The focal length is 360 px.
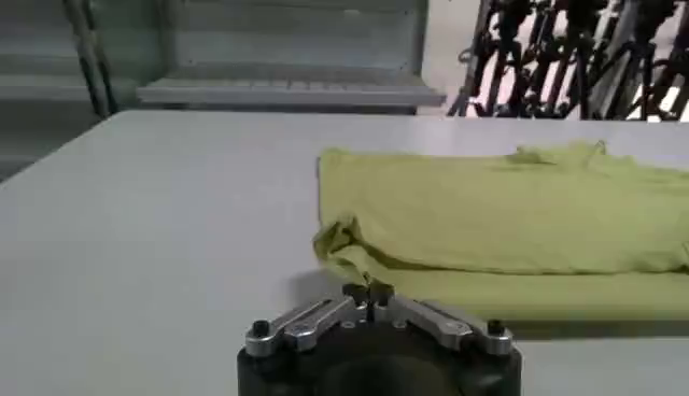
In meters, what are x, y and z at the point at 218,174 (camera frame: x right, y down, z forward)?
(-0.146, -0.032, 0.406)

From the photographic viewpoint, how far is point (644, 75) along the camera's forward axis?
51.95 inches

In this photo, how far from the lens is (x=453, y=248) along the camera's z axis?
0.301 meters

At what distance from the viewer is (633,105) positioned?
137.5 centimetres

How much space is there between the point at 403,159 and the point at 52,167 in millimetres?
410

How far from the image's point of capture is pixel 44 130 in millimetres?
1292

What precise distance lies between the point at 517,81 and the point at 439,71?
385 millimetres

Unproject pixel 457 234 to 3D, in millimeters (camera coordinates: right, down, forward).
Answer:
(101, 28, 320)

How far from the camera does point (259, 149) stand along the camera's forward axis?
0.482 meters

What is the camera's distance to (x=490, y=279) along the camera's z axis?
0.877 ft

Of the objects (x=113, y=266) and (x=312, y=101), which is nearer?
(x=113, y=266)

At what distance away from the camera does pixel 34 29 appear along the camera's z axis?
3.863 feet

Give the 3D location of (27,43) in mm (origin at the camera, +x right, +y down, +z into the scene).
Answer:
(-1072, -536, 1193)

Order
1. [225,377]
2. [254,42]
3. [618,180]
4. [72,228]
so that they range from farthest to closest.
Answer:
[254,42], [618,180], [72,228], [225,377]

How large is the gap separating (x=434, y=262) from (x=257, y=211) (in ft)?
0.559

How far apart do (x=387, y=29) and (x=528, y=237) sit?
3.971 feet

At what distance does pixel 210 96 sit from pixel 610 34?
1542 mm

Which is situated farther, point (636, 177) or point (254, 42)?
point (254, 42)

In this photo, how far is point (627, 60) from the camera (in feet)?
4.422

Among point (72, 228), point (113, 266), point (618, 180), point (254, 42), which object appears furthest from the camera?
point (254, 42)

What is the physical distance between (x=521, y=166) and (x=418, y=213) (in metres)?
0.208

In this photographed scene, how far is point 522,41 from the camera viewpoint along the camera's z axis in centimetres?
122.2

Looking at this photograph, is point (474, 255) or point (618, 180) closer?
point (474, 255)
